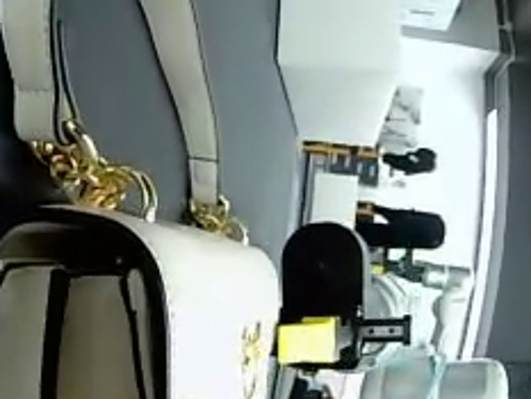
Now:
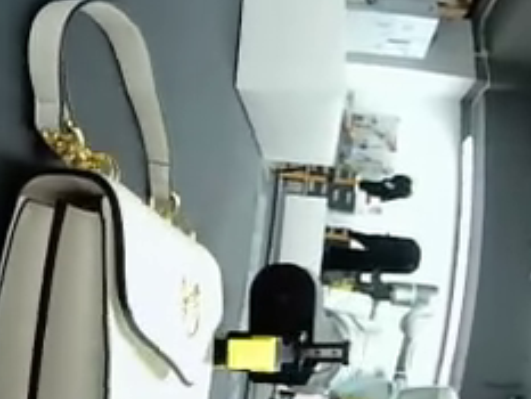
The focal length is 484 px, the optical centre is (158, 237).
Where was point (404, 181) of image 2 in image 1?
[428, 154]
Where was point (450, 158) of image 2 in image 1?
[474, 132]
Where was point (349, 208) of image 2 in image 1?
[373, 182]
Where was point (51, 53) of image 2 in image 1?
[41, 14]
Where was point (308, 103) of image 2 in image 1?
[353, 82]
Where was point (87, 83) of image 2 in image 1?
[103, 59]
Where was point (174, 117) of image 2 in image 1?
[213, 99]
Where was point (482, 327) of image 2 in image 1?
[505, 305]
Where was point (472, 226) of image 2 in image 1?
[497, 202]
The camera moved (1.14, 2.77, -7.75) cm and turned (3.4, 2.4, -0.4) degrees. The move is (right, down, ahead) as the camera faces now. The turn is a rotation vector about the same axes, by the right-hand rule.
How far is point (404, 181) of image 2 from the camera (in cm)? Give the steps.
Match in image 1: (428, 154)
Lens distortion: too large to triangulate
Depth ≈ 484.4 cm
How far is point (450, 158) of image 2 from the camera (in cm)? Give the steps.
Match in image 1: (474, 132)
Lens distortion: too large to triangulate
Depth ≈ 481.8 cm
